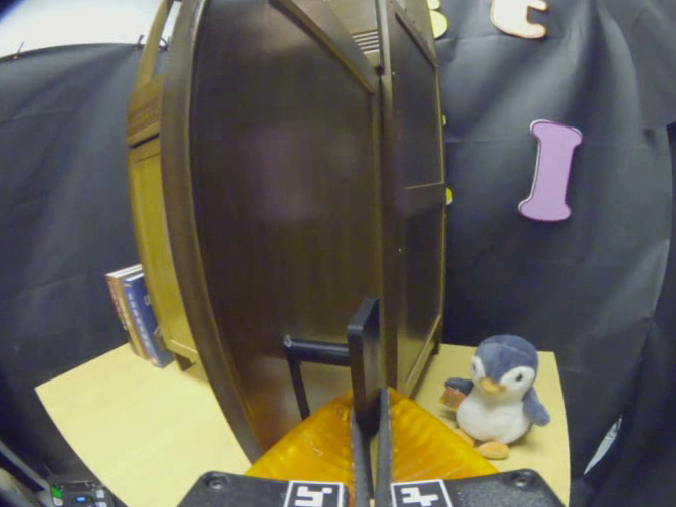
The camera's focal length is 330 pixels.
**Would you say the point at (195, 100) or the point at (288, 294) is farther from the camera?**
The point at (288, 294).

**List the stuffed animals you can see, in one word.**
Penguin

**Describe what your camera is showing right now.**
Your gripper with orange fingers is in front of a dark brown wooden cabinet on a light wooden table, with a plush toy to the right, some books to the left and a dark cloth backdrop behind.

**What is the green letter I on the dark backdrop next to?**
The letter I is purple, not green.

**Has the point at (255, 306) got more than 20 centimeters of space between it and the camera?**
No.

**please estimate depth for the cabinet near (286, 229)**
~18.6 centimeters.

